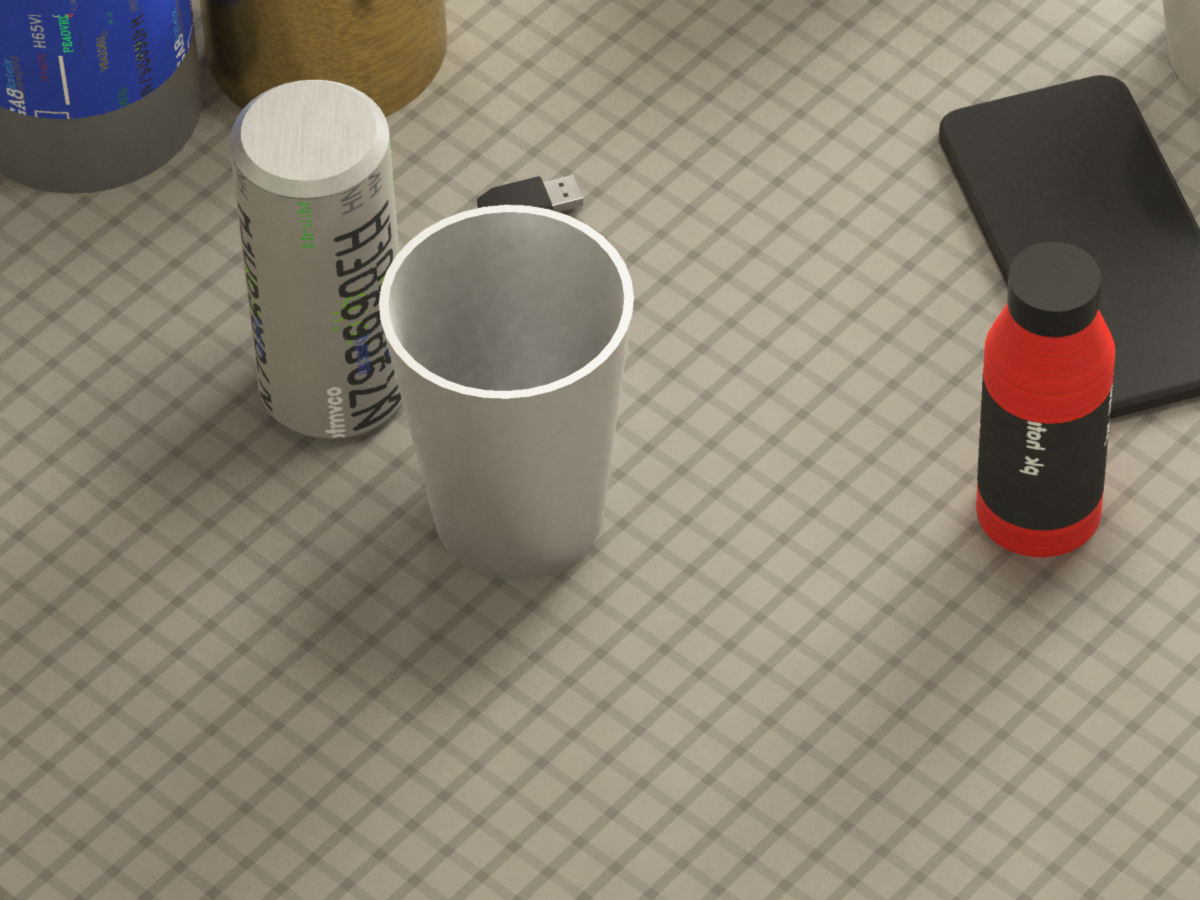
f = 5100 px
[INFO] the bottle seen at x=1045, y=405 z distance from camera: 1.67 metres
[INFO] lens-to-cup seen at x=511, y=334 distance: 1.73 metres
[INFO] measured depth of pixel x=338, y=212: 1.68 metres
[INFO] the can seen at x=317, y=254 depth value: 1.70 metres
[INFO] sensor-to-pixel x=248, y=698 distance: 1.71 metres
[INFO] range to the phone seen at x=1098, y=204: 1.83 metres
